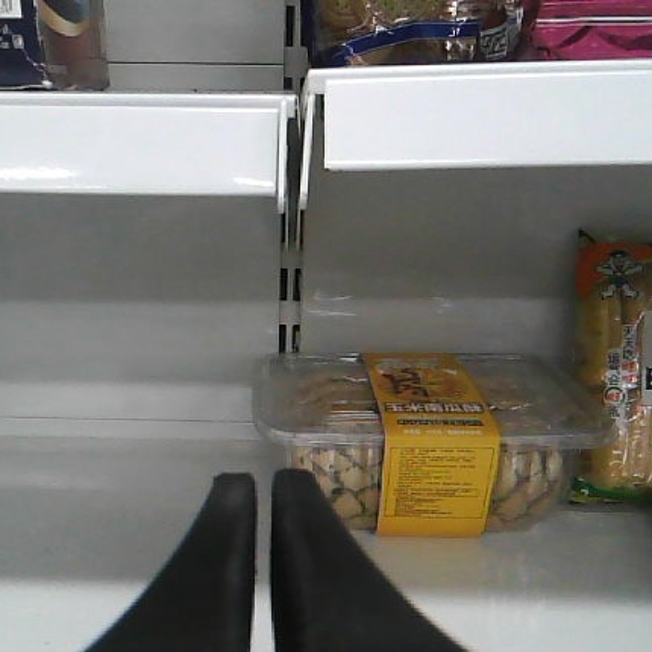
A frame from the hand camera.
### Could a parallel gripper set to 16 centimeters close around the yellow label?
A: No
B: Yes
B

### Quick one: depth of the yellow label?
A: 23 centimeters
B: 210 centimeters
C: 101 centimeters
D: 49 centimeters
D

